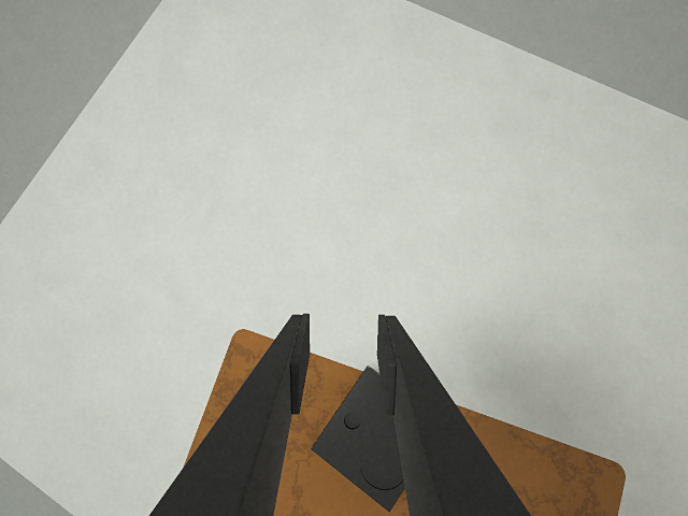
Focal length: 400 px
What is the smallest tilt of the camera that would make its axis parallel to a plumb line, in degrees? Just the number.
12
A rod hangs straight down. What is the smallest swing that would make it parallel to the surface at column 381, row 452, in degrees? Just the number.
90
